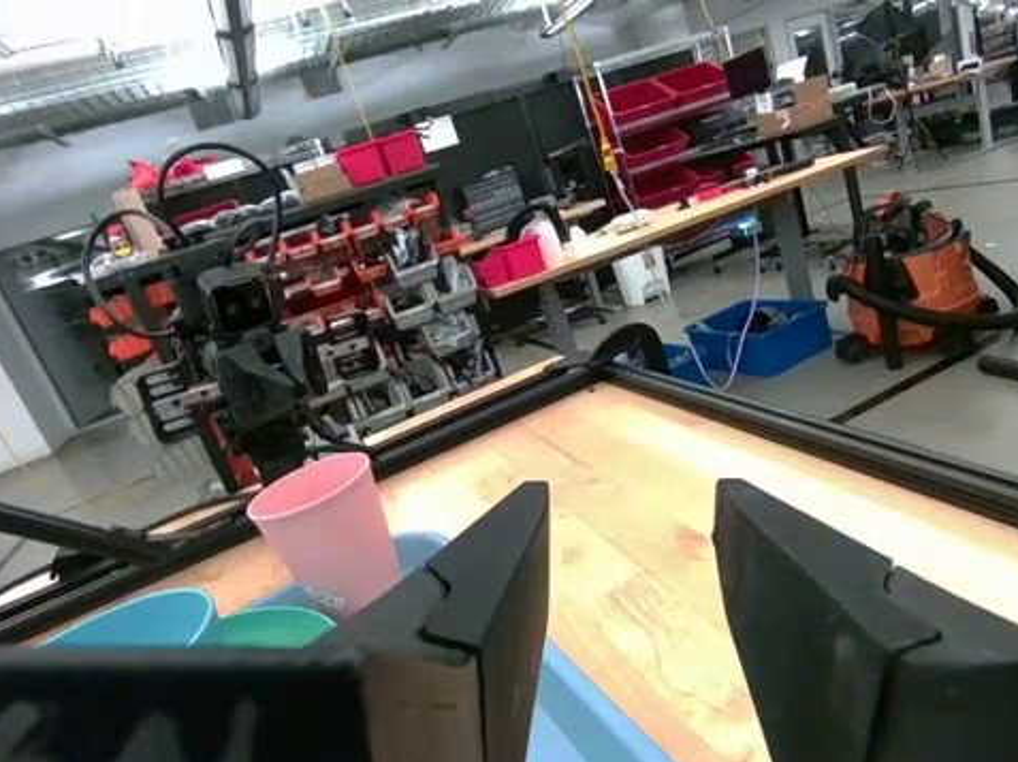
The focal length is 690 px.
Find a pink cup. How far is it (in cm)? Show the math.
Location: (314, 513)
Endpoints: (288, 567), (378, 501)
Size in the image = √((378 - 288)² + (567 - 501)²) = 112 px
Physical size ≈ 6.7 cm
Depth = focal length · physical size / size in the image = 690 · 6.7 / 112 = 41.3 cm
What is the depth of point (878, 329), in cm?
254.5
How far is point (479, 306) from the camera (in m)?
2.468
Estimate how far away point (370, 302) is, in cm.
237.3
